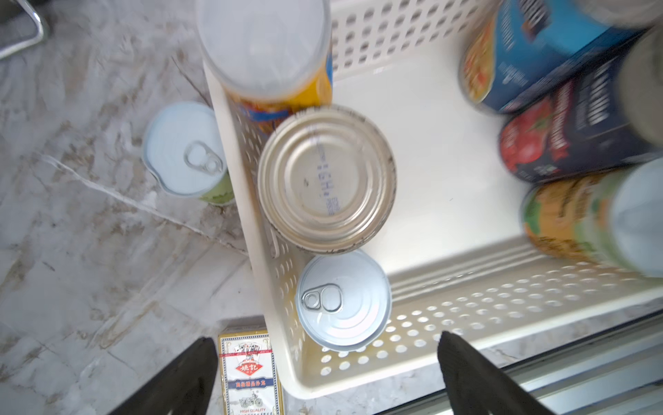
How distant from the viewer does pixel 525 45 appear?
6.72 inches

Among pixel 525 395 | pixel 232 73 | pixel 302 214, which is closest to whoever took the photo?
pixel 525 395

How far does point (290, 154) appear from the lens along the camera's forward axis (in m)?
0.139

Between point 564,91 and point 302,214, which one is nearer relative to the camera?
point 302,214

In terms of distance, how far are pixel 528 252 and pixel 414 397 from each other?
7.22 inches

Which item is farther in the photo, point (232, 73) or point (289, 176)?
point (289, 176)

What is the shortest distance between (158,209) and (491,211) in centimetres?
35.5

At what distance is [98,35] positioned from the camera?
0.263 m

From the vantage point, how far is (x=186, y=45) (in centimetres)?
26.0

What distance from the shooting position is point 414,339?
18.2cm

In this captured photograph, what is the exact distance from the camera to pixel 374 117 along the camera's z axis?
24.9cm

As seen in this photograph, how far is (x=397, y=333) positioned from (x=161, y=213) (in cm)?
26.3

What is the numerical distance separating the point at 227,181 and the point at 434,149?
0.209m

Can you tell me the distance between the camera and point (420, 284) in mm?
241

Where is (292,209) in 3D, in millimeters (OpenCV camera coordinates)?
(-21, -4, 139)

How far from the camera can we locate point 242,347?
226 millimetres

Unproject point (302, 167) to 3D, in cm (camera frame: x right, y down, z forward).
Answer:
(-1.5, -2.7, 14.0)
